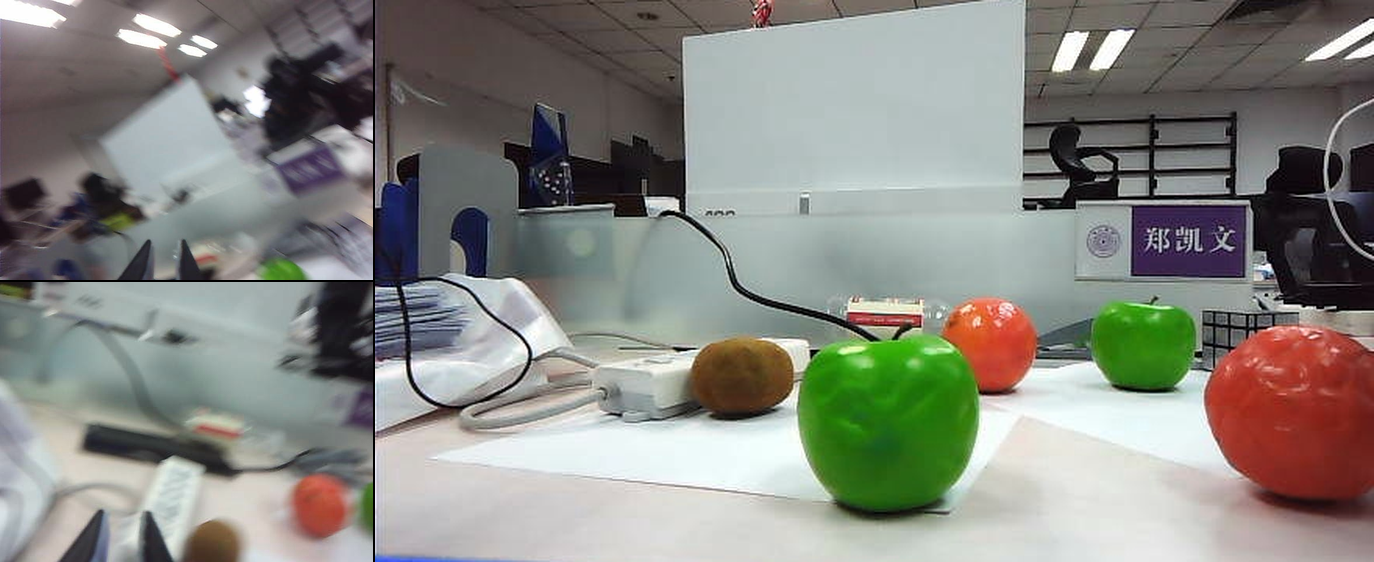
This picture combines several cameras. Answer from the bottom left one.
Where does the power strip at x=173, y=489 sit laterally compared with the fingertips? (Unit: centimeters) right by 2.4 centimeters
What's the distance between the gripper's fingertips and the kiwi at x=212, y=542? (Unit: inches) 12.5 inches
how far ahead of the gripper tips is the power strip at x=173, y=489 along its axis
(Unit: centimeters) 27.0 centimeters
